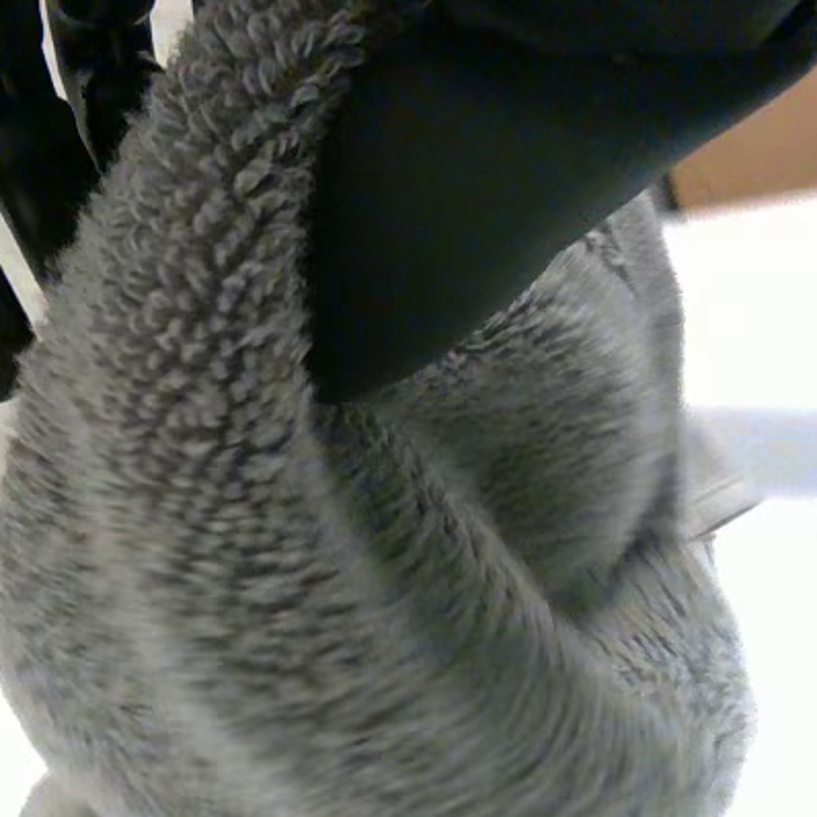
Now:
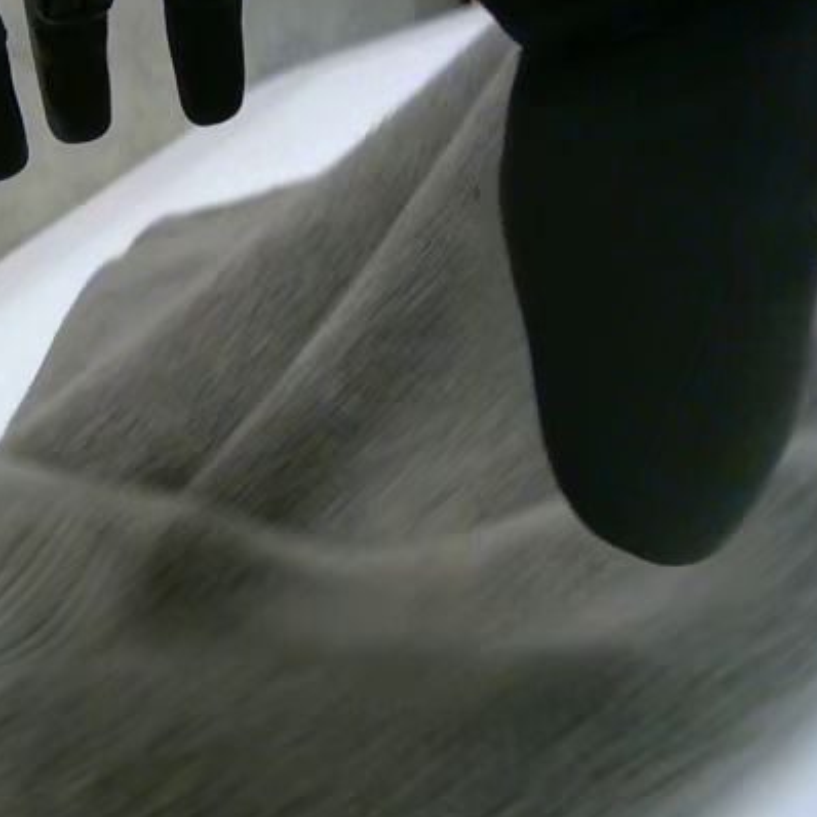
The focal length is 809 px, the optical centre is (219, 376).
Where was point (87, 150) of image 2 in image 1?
hidden
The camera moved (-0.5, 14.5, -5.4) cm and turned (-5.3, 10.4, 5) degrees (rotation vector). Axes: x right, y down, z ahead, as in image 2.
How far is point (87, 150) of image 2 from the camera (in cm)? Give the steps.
In image 1: hidden, so can't triangulate
Depth by eye ≈ 85.6 cm
